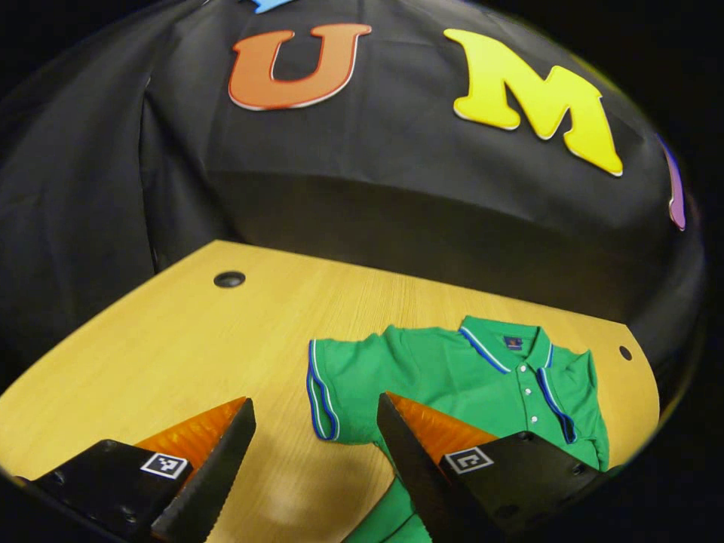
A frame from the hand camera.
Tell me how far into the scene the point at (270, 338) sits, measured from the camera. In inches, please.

Around 10.5 in

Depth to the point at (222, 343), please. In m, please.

Around 0.240 m

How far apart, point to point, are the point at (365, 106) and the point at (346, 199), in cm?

Around 19.2 cm

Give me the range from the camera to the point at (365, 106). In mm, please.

Around 312 mm

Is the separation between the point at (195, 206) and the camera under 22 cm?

No

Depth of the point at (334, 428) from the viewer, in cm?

Around 17.0 cm

